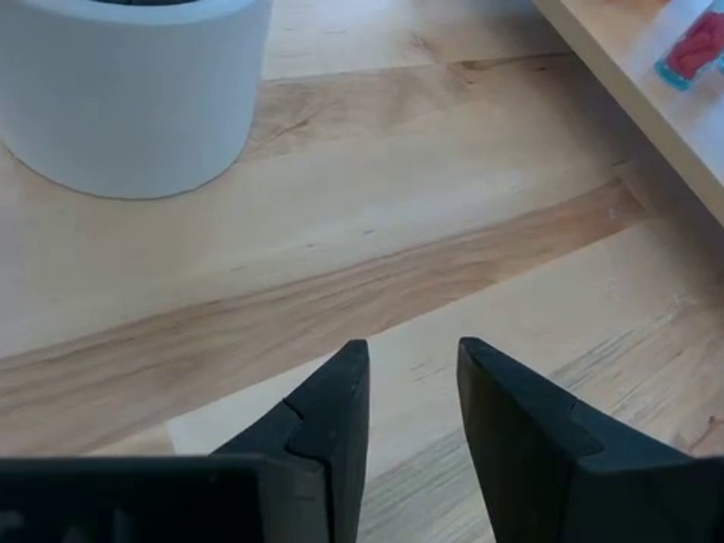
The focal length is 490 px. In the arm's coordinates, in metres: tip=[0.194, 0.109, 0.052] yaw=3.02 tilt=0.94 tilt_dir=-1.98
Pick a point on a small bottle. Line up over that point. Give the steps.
Small bottle: at (700, 46)
Spot straight below the gripper: (333, 426)
Gap right in the picture ≈ 0.163 m
Gap up in the picture ≈ 0.184 m
Picture right, in the arm's axes = (cos(yaw), sin(yaw)) = (cos(3.02), sin(3.02)) = (-0.993, 0.121)
Picture up, in the arm's axes = (-sin(yaw), cos(yaw)) = (-0.121, -0.993)
Move = gap right * picture right + gap up * picture up = 0.163 * (-0.993, 0.121) + 0.184 * (-0.121, -0.993) = (-0.184, -0.163) m
New position = tip + move = (0.194, 0.109) + (-0.184, -0.163) = (0.010, -0.054) m
Distance to move = sqrt((-0.184)^2 + (-0.163)^2) = 0.246 m
Lined up before the move (within 0.02 m)? 0.246 >= 0.02, so no
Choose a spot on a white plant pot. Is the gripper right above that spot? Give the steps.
White plant pot: at (116, 83)
Spot straight below the gripper: (333, 426)
Gap right in the picture ≈ -0.078 m
Gap up in the picture ≈ 0.071 m
Picture right, in the arm's axes = (cos(yaw), sin(yaw)) = (cos(3.02), sin(3.02)) = (-0.993, 0.121)
Picture up, in the arm's axes = (-sin(yaw), cos(yaw)) = (-0.121, -0.993)
Move = gap right * picture right + gap up * picture up = -0.078 * (-0.993, 0.121) + 0.071 * (-0.121, -0.993) = (0.069, -0.080) m
New position = tip + move = (0.194, 0.109) + (0.069, -0.080) = (0.263, 0.029) m
Distance to move = sqrt(0.069^2 + (-0.080)^2) = 0.106 m
Lined up (within 0.02 m)? 0.106 >= 0.02, so no
